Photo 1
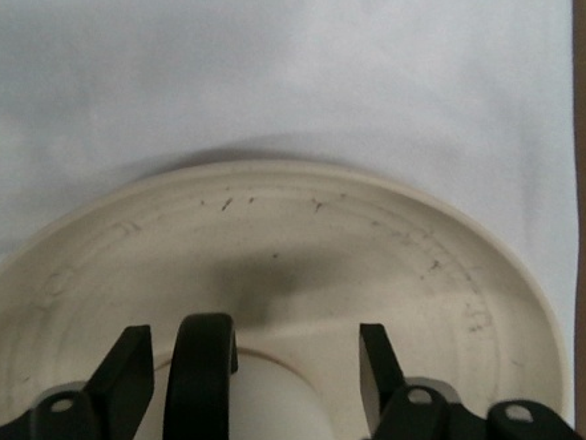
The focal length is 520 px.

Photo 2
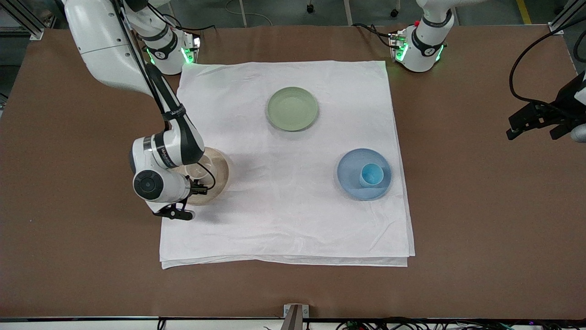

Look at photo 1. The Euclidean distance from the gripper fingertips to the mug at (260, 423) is 1.4 inches.
